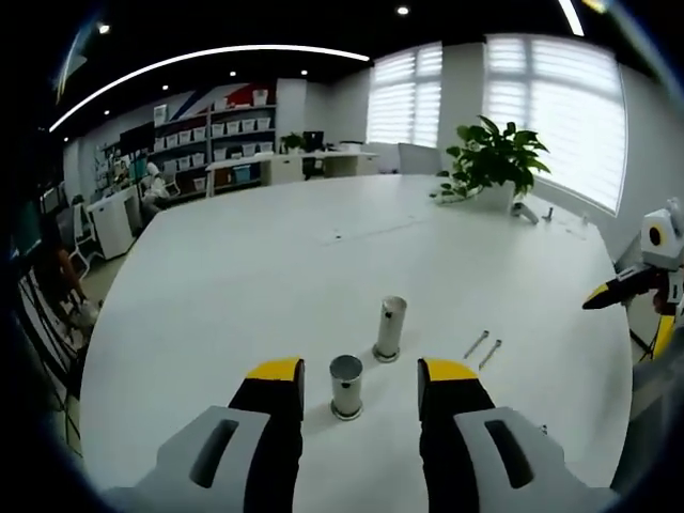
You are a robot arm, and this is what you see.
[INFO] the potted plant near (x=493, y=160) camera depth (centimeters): 64.4
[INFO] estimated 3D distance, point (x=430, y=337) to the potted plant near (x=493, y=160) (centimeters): 73.1
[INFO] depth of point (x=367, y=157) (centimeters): 300.9
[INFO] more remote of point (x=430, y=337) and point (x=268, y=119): point (x=268, y=119)
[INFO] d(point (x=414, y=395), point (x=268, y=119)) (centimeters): 523.5
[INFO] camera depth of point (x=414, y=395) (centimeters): 16.4
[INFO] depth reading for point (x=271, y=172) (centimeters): 243.1
